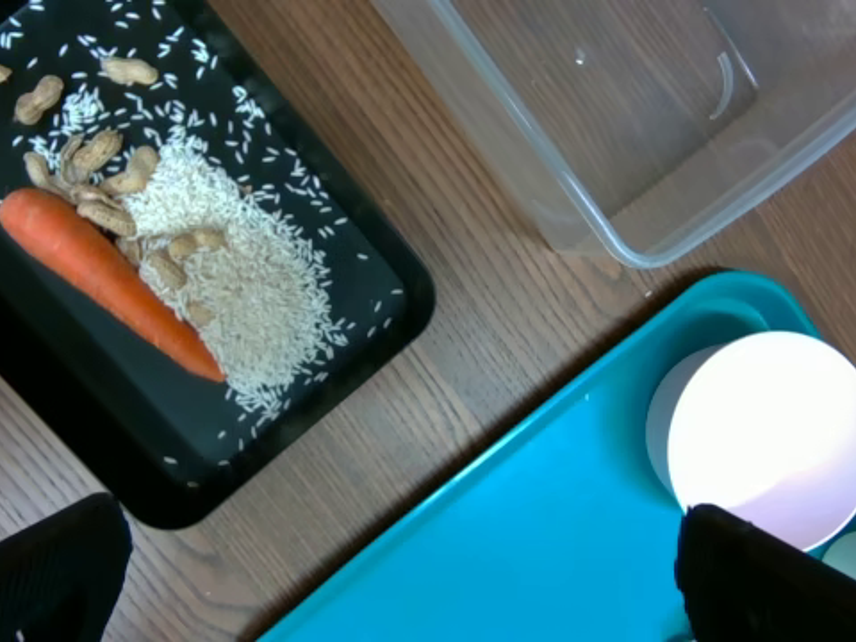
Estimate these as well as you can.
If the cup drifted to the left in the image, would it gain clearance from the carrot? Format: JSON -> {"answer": "no"}
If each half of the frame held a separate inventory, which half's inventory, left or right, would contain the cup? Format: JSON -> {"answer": "right"}
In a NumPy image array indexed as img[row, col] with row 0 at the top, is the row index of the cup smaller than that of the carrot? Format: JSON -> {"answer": "no"}
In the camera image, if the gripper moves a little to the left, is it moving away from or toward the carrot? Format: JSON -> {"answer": "toward"}
